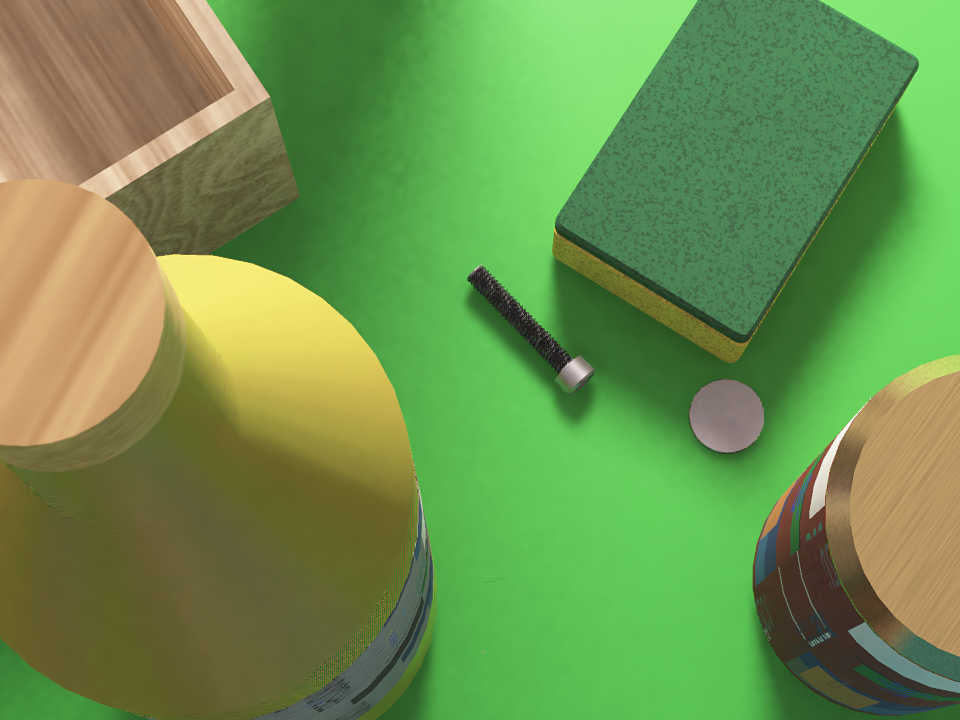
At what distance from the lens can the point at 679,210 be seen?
51.1 cm

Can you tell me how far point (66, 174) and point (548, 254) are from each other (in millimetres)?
127

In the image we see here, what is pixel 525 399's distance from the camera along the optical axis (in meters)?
0.531

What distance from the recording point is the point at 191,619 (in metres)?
0.306

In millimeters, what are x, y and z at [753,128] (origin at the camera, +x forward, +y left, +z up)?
(515, -68, 58)

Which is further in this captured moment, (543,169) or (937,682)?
(543,169)

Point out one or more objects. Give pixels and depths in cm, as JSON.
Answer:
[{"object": "sponge", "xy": [731, 163], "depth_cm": 51.3}, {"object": "bottle", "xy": [197, 480], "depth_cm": 27.5}]

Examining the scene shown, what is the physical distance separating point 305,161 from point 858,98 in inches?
5.65

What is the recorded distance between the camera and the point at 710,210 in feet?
1.676

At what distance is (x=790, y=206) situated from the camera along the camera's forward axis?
511mm

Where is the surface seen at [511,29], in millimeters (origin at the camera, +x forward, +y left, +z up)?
(552, -8, 88)

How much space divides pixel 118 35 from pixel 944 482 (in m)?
0.261

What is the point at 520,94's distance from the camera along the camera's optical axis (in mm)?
548

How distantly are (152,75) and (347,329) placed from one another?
8.94 inches

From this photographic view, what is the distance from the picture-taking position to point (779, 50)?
52.0cm

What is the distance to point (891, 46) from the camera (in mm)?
520

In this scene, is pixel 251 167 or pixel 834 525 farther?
pixel 251 167

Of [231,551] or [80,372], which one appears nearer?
[80,372]
